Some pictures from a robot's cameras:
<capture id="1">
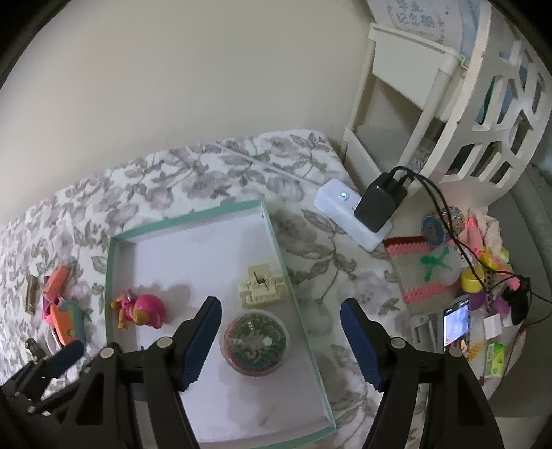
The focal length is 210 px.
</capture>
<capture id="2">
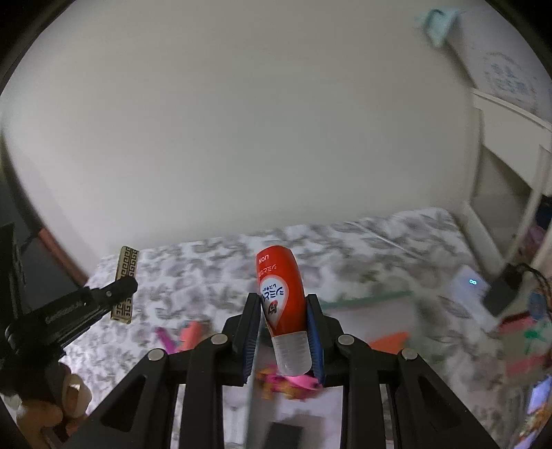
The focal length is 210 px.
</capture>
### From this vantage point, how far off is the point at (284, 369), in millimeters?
It's about 107 mm away.

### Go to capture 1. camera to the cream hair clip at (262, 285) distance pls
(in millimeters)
198 mm or so.

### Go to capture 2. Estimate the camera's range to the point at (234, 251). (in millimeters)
472 mm or so.

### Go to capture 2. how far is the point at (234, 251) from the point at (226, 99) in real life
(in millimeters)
About 326 mm.

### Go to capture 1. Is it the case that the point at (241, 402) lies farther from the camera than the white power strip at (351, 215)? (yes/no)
No.

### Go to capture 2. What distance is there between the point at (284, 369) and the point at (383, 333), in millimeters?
roughly 208 mm

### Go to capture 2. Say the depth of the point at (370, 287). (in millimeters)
Roughly 312 mm from the viewpoint.

